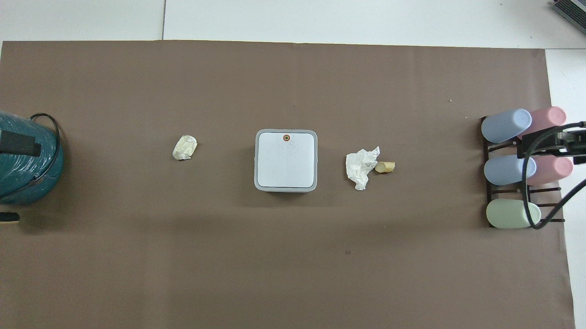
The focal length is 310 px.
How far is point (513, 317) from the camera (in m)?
0.83
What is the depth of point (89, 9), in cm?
94.1
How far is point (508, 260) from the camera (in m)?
0.85
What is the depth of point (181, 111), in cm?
89.6
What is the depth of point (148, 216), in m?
0.85
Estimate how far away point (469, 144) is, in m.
0.89
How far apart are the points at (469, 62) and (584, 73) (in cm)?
34.1
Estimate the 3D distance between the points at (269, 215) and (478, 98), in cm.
69.4
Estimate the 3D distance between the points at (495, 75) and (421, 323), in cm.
73.8
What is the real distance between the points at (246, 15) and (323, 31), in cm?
23.8
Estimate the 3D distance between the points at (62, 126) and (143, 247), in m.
0.42
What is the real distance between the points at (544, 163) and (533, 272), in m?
0.30
